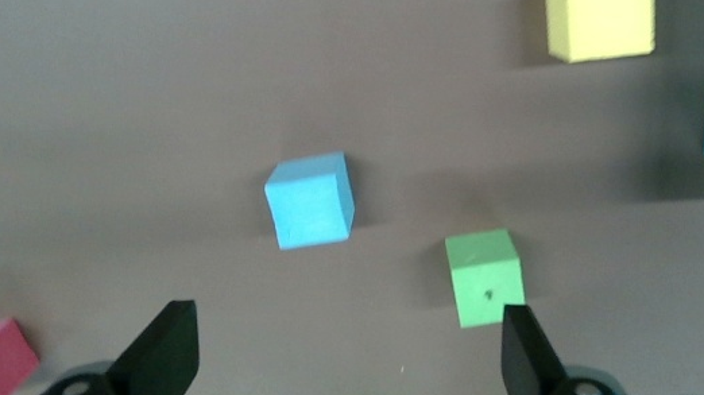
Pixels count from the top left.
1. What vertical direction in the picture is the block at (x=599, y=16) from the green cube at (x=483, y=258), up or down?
up
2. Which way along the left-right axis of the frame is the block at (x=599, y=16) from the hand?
right
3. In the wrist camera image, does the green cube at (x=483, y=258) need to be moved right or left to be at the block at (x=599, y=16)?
right
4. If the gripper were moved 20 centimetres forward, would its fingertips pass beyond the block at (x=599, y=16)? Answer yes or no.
no
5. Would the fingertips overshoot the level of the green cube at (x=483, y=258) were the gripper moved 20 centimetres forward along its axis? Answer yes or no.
no
